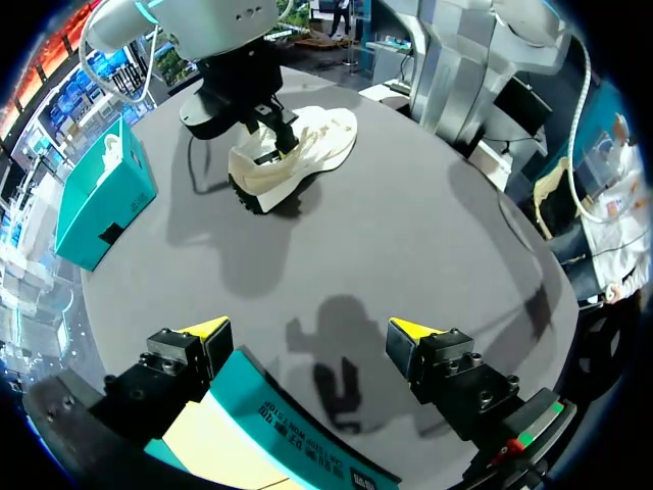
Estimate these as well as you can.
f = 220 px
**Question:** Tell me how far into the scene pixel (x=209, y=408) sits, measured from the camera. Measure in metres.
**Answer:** 0.129 metres

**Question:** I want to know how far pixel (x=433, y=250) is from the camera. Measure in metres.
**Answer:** 0.327 metres

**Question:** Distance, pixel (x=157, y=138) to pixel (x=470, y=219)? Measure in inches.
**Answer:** 35.3 inches

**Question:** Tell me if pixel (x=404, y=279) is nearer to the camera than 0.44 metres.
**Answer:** yes

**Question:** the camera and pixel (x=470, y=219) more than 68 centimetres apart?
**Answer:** no

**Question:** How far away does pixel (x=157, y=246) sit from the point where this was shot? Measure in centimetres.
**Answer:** 34.5 centimetres

